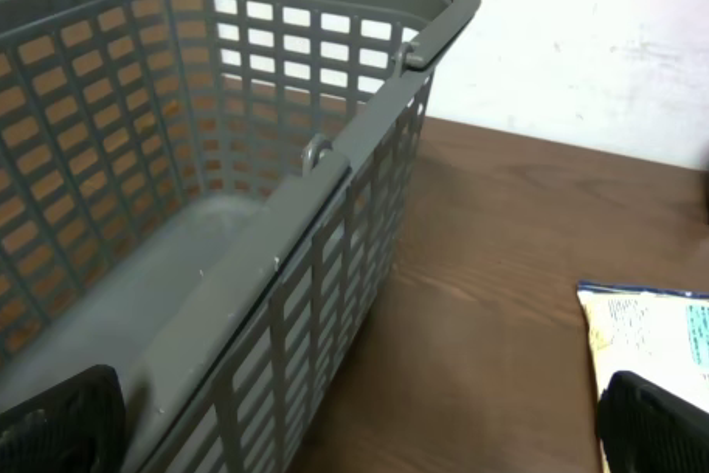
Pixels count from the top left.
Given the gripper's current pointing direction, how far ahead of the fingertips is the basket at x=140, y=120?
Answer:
38.7 centimetres.
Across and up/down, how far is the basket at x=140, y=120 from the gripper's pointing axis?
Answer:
19.8 centimetres left, 5.0 centimetres down.
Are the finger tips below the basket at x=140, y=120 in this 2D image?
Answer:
Yes.
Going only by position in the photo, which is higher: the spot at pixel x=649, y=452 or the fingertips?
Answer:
The fingertips.
